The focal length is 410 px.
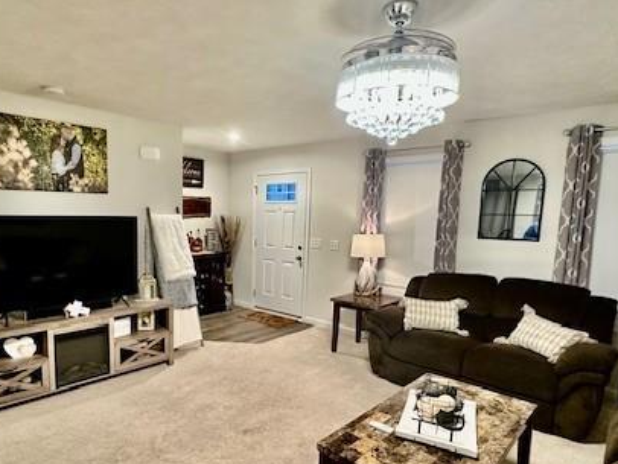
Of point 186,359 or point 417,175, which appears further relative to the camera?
point 417,175

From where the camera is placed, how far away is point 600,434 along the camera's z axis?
3022 millimetres

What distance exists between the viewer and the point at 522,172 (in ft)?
13.8

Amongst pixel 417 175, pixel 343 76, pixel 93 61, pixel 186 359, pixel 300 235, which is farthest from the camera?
pixel 300 235

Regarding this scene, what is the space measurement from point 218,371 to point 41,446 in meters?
1.61

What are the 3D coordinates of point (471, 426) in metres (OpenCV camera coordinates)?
(0.75, 0.94, 2.01)

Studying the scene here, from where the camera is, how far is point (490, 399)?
95.2 inches

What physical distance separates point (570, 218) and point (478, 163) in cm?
94

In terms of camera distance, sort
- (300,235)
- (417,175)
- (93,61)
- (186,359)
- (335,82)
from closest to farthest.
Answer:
1. (93,61)
2. (335,82)
3. (186,359)
4. (417,175)
5. (300,235)

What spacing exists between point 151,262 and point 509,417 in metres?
3.33

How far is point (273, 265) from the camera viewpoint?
6000mm

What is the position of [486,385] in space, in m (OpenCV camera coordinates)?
(1.29, 1.17, 3.20)

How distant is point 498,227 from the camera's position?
14.1 feet

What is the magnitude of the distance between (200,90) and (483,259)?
315 centimetres

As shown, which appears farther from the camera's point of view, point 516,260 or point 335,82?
point 516,260

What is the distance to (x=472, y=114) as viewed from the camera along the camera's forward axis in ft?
13.8

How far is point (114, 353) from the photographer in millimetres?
3269

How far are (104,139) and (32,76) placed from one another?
1.02m

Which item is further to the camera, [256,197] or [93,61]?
[256,197]

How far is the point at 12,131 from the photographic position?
3.05 metres

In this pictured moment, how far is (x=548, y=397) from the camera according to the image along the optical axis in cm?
297

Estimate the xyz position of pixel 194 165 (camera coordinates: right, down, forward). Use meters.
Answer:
(-1.71, -0.96, 5.79)

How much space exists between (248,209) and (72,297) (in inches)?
134
